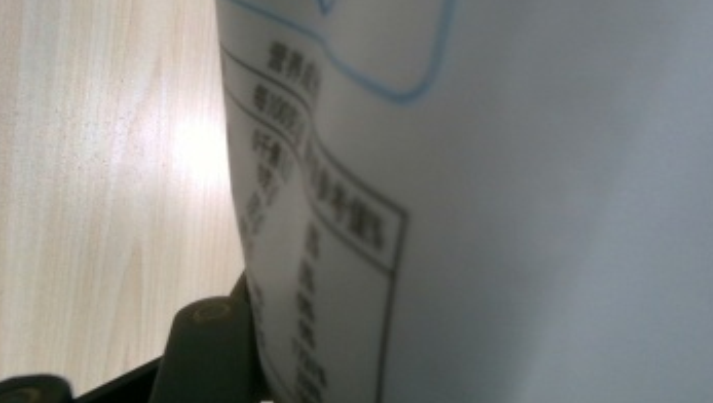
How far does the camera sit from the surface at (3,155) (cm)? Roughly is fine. Approximately 14 cm.
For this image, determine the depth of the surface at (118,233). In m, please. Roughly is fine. About 0.20 m from the camera.
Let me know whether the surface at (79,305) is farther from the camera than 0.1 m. yes
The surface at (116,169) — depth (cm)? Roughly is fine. 19 cm or so.
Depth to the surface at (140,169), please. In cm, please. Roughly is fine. I'd estimate 21 cm.
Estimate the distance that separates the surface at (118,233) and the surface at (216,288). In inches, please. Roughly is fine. roughly 4 in
